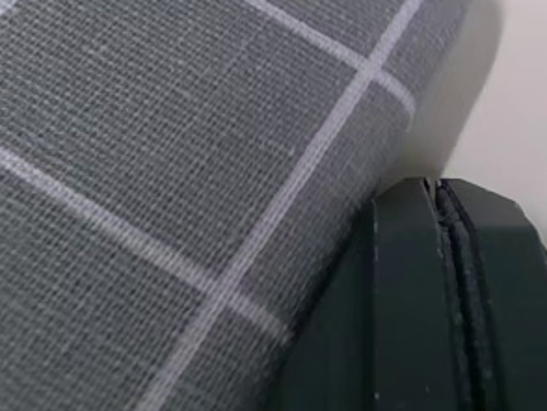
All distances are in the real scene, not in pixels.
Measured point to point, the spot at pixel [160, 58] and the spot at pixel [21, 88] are 0.6 in apart.
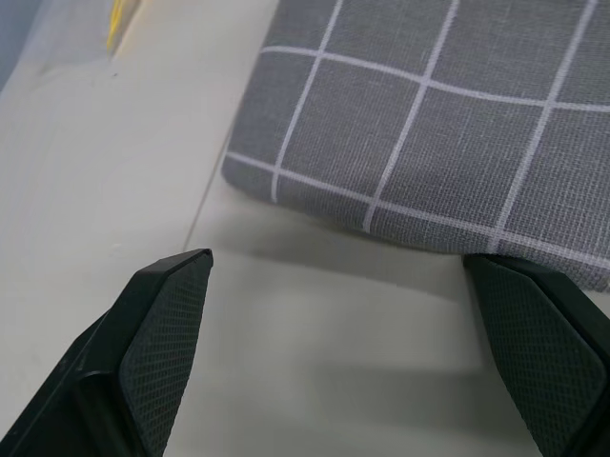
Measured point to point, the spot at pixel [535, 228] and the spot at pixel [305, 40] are 3.4 in apart.
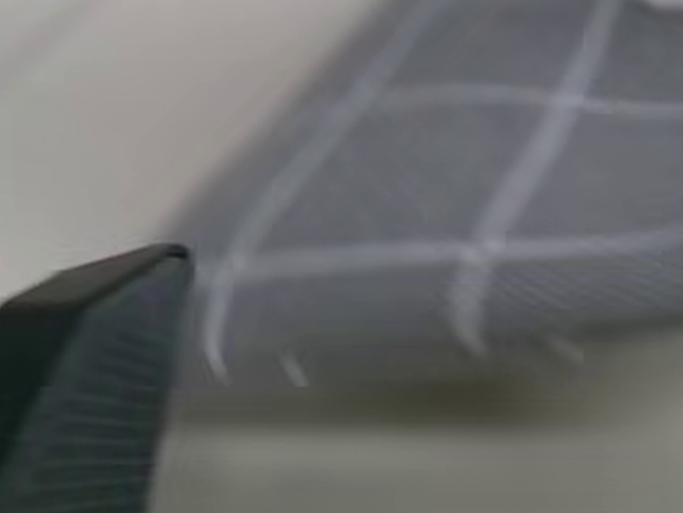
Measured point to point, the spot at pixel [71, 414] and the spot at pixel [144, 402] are 0.6 in apart.
